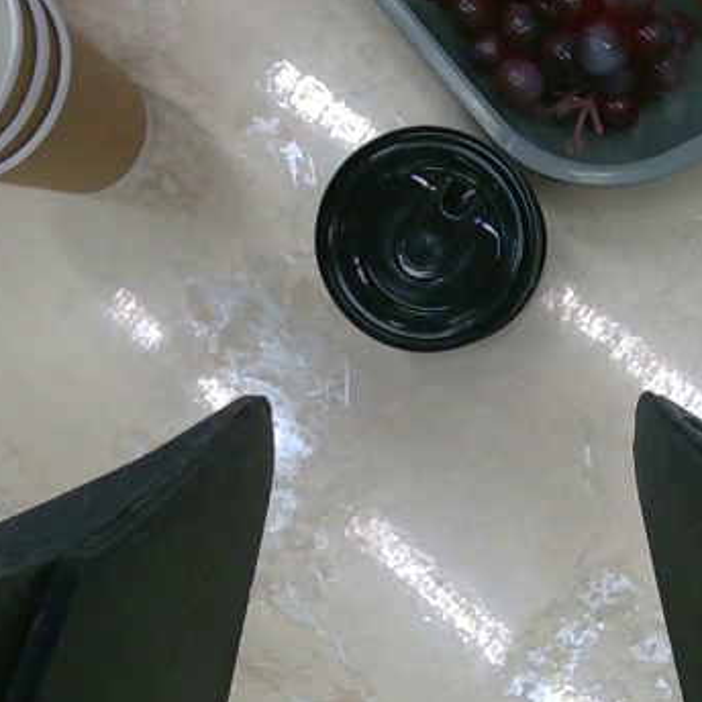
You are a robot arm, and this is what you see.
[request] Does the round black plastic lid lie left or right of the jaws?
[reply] left
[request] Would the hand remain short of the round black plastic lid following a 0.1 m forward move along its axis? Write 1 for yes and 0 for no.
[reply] 1
